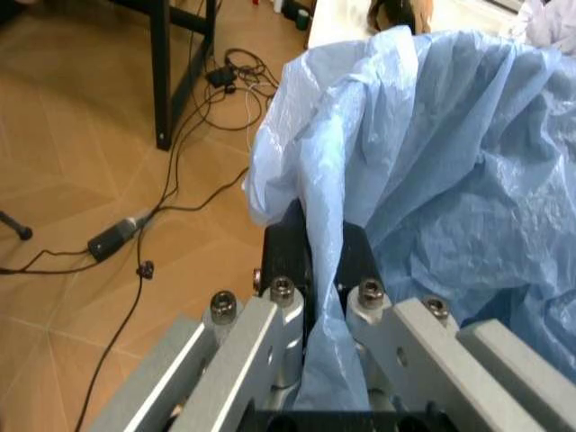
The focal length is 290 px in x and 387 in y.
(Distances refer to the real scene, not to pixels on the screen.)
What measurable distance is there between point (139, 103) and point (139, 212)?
1.689 ft

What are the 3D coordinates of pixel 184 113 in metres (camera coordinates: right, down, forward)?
(-0.497, -0.375, 1.411)

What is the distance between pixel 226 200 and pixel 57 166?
24.76 inches

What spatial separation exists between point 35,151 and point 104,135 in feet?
0.77

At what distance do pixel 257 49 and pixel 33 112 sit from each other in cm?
125.7

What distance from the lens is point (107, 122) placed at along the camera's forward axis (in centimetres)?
125.8

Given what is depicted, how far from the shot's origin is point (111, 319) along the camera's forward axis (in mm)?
858

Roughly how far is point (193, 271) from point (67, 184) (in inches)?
20.96

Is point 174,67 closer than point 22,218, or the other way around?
point 22,218

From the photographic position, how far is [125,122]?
1.28 meters

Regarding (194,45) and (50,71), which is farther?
(194,45)

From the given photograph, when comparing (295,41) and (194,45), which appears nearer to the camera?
(194,45)

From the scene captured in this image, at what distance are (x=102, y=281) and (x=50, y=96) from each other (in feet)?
2.55

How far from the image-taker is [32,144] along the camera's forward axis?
3.614 ft

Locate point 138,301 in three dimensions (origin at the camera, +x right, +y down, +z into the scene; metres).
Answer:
(-0.463, 0.197, 0.904)

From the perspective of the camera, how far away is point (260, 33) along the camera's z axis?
207.9 centimetres

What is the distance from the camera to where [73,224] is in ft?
3.21

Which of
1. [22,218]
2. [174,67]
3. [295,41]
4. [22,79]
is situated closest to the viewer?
[22,218]

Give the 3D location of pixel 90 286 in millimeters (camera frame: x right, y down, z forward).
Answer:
(-605, 162, 891)

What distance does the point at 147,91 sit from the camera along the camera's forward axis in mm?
1426

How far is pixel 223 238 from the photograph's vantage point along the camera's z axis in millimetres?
1103

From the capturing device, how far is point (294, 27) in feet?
7.47

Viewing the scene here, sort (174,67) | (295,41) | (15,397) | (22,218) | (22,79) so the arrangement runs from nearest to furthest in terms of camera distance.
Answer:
(15,397)
(22,218)
(22,79)
(174,67)
(295,41)
